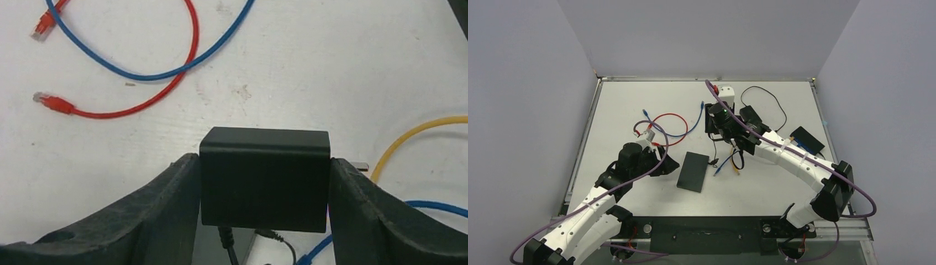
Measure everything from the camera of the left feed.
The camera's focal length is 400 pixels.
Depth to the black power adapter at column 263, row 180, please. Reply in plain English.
The range from the camera to the black power adapter at column 263, row 180 is 0.144 m.
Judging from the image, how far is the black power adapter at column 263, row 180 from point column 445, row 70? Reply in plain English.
Measured point to point, the black power adapter at column 263, row 180 and point column 445, row 70 are 0.315 m apart.
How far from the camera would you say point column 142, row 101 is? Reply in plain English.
From the lens, point column 142, row 101 is about 0.431 m away.
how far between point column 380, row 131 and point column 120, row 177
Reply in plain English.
The straight-line distance between point column 380, row 131 and point column 120, row 177 is 0.269 m.
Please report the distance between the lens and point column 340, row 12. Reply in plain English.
The camera sees point column 340, row 12 at a depth of 0.403 m.
